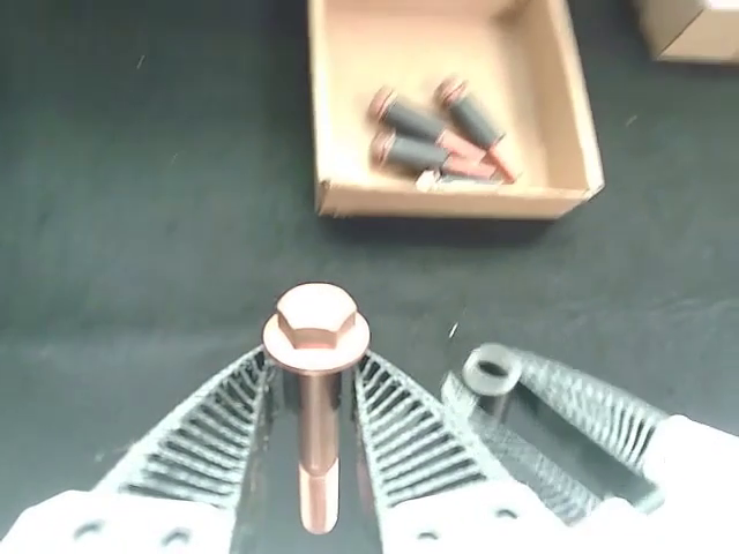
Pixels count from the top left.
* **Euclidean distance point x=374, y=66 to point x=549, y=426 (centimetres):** 24
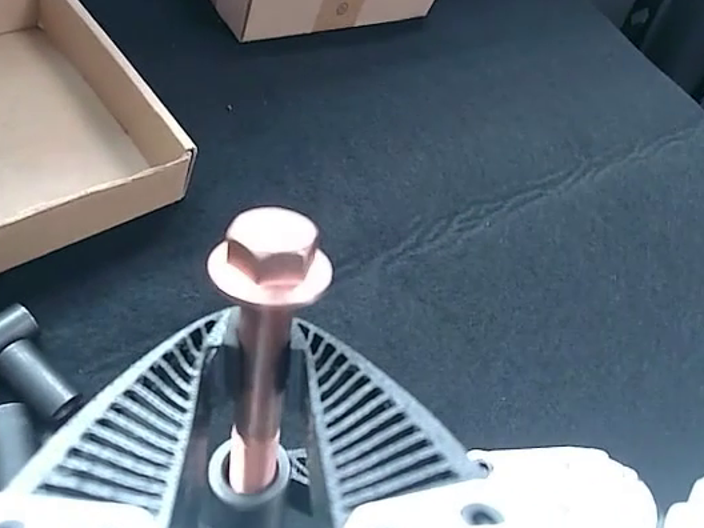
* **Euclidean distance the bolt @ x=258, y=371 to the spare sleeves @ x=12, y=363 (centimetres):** 17
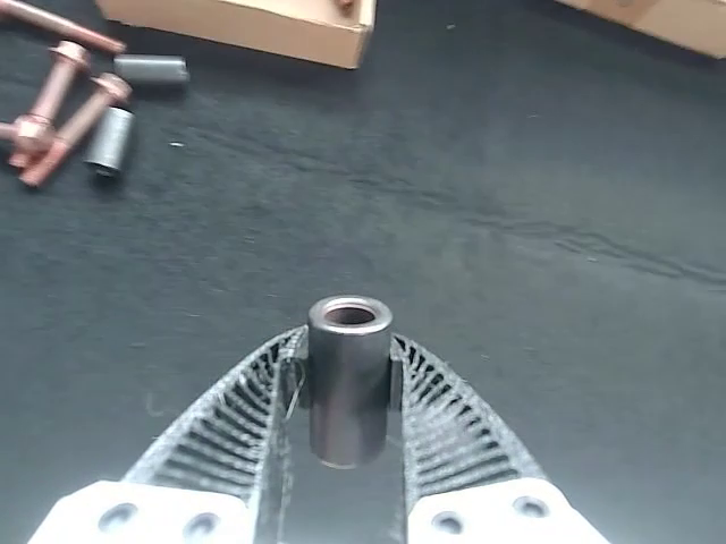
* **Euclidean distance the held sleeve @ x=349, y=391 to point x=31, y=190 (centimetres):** 25
